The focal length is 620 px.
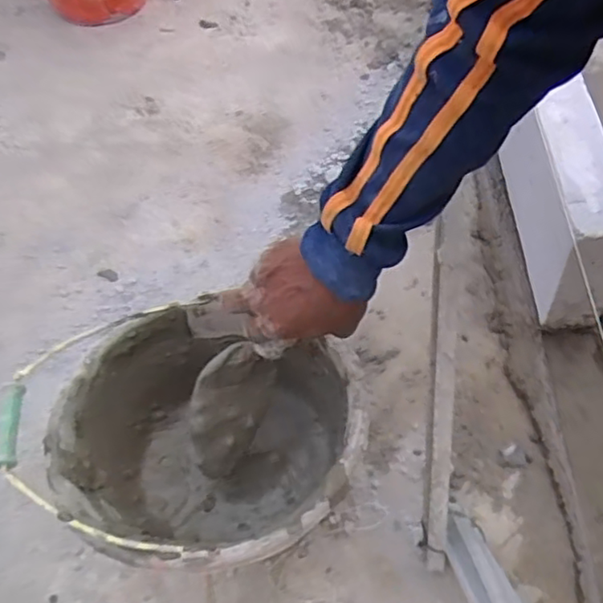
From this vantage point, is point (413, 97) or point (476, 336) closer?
point (413, 97)

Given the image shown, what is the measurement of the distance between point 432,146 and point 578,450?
1.585 ft

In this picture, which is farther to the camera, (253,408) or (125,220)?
(125,220)

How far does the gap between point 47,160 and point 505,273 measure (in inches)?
30.66

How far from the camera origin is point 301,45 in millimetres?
1280

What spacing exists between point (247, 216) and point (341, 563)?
552 millimetres

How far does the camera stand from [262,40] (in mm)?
1298

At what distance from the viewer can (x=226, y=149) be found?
1.119 metres

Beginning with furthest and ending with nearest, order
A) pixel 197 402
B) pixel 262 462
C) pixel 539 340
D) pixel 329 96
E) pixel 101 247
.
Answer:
1. pixel 329 96
2. pixel 101 247
3. pixel 539 340
4. pixel 262 462
5. pixel 197 402

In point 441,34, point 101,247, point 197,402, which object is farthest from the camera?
point 101,247

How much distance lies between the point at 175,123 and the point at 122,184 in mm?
159

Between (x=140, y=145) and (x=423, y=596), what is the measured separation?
85.6cm

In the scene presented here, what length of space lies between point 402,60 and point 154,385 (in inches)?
32.93

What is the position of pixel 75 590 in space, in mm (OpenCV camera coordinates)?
(-241, 318, 715)

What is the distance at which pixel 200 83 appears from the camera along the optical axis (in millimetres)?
1195

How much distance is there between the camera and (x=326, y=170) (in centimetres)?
104.0

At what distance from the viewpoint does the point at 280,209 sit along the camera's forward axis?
3.324 ft

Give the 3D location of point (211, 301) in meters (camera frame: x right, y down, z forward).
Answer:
(-0.087, 0.001, 0.661)

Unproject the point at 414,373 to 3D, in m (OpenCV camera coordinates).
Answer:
(0.153, 0.096, 0.810)

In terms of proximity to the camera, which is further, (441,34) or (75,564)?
(75,564)

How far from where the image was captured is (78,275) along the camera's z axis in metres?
0.969

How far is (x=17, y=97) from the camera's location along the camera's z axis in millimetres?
1237

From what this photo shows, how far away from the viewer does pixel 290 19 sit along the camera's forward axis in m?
1.326
